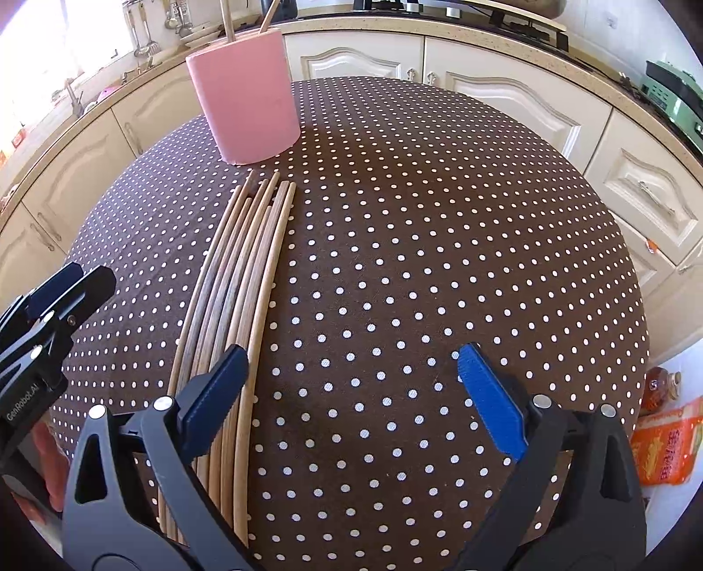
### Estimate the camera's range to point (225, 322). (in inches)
5.0

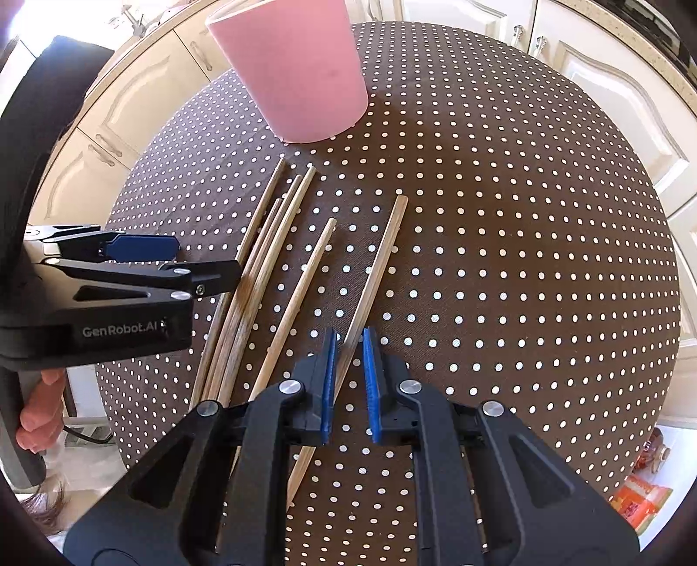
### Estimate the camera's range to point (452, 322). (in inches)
4.3

